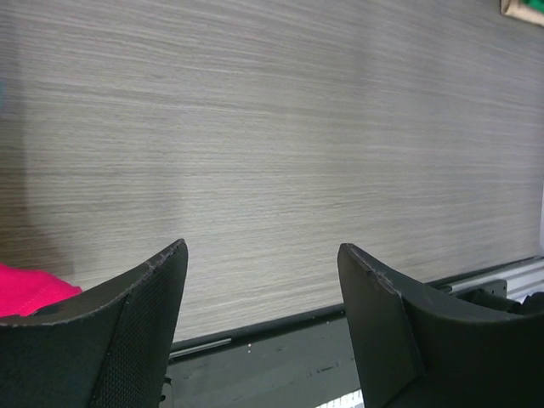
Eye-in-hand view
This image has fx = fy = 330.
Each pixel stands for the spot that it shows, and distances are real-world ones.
Operator: Length of the straight line joining the spot at pixel (27, 157) and the spot at pixel (478, 223)? Roughly is fine.
Robot: roughly 624 mm
Operator: Please estimate how far the spot at pixel (456, 252) lies from the spot at pixel (241, 352). Roughly is fine.
Robot: Approximately 386 mm.
Operator: The spot at pixel (478, 223) closer than 300 mm to the lens? Answer yes or no.
Robot: no
Operator: Camera-to-spot at pixel (241, 352) range? Roughly is fine.
Robot: It's about 354 mm away.
Operator: camera to the spot at pixel (456, 252) distance pls
Roughly is fine.
Robot: Roughly 537 mm.
